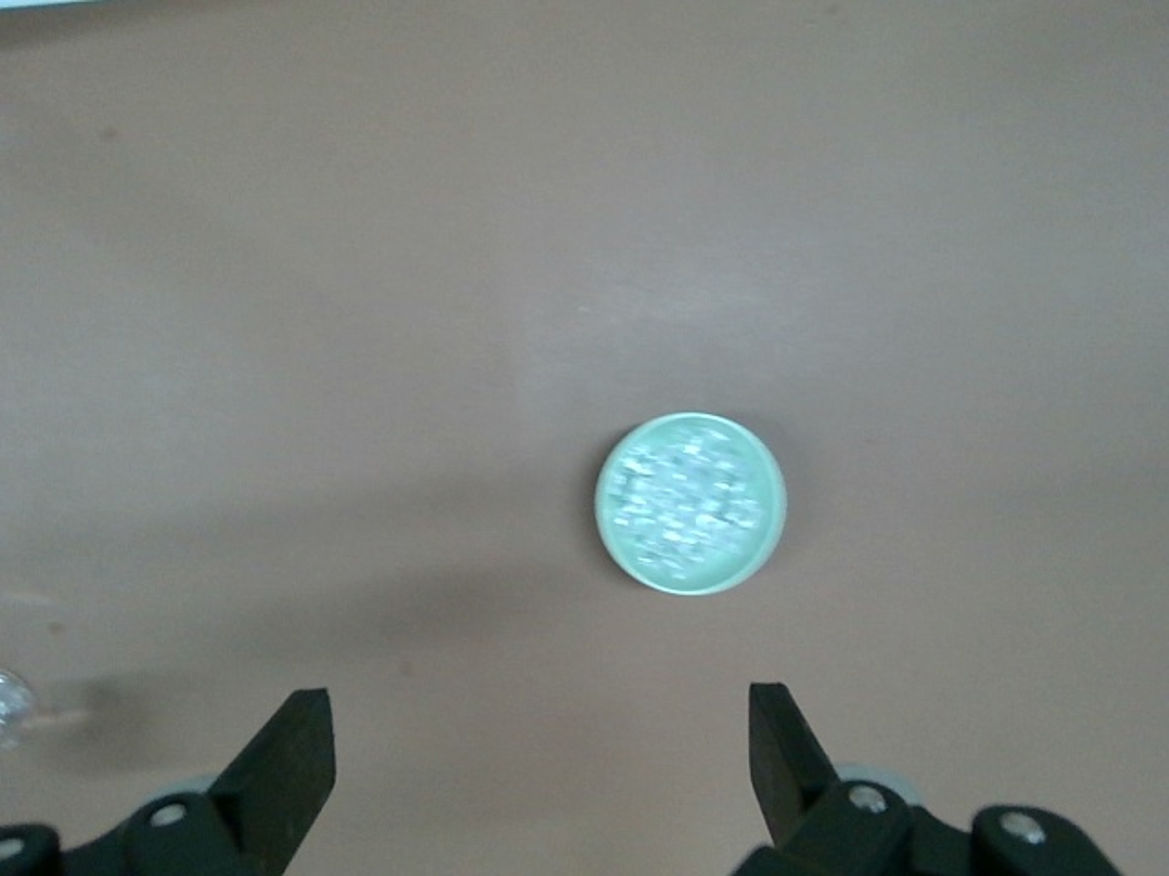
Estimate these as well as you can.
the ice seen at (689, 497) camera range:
54.2 cm.
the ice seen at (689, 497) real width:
10.3 cm.
